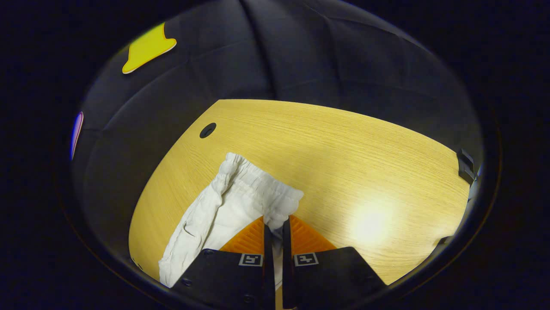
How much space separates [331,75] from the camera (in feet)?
1.346

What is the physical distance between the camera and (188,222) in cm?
15.2

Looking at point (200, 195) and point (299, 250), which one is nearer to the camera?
point (299, 250)

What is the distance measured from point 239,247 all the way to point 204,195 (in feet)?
0.406

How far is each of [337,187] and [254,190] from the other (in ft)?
0.311

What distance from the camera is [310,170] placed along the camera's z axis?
16.1 centimetres

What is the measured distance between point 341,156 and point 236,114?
281 millimetres

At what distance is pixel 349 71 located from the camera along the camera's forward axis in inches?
14.19

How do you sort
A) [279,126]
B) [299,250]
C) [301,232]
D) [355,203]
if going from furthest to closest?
[279,126], [355,203], [301,232], [299,250]

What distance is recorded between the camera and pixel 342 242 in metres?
0.099

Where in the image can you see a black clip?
(465, 165)

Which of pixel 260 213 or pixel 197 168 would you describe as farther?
pixel 197 168

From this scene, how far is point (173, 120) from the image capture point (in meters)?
0.339

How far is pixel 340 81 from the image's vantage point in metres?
0.416

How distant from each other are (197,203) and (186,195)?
0.058 meters

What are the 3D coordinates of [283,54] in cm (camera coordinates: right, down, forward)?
(2.7, -42.9, 36.2)

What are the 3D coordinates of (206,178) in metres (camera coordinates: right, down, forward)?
(-0.118, 0.039, 0.210)

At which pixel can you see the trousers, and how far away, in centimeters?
[215,211], 15.3 centimeters

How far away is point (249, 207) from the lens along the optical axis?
0.474 ft
